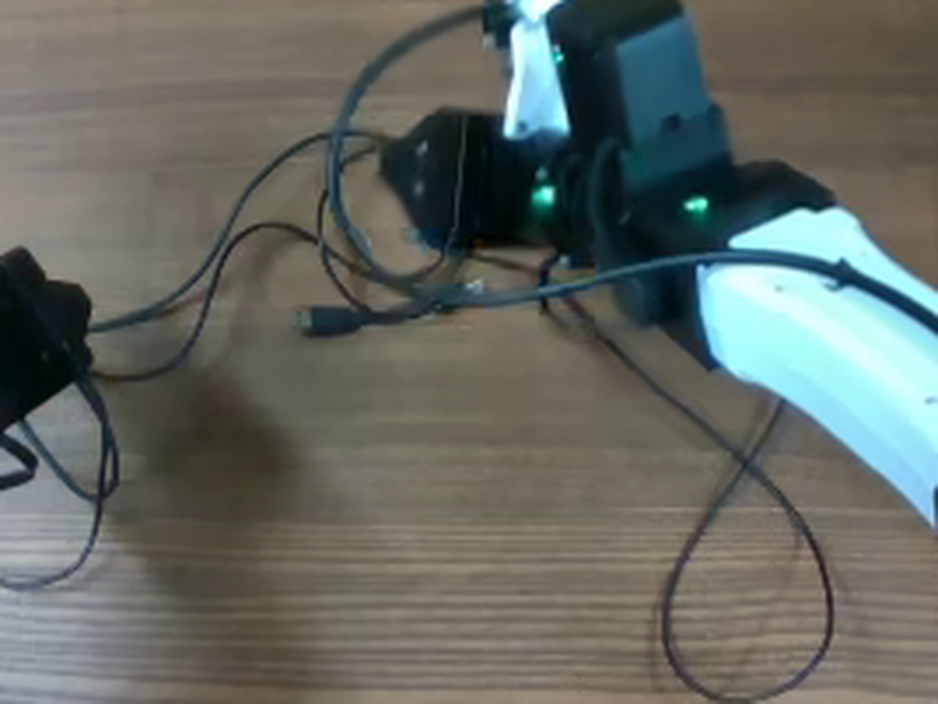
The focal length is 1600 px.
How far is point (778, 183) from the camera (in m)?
0.65
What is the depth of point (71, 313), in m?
0.84
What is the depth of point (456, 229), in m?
0.78
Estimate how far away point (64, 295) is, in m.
0.84
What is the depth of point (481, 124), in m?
0.77
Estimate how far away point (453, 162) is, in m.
0.79
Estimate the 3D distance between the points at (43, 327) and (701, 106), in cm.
31.4
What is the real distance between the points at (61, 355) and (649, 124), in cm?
28.9
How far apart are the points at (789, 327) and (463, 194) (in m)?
0.23
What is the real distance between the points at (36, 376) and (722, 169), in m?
0.33
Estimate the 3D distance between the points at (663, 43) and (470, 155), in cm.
13.5
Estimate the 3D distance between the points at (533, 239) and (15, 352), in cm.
25.6
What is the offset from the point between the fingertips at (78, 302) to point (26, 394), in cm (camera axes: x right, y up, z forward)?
-0.9, -5.0, -8.9
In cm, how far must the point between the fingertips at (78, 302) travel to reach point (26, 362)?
10.2
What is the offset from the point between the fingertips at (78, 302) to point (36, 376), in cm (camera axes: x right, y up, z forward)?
-0.3, -4.1, -9.5
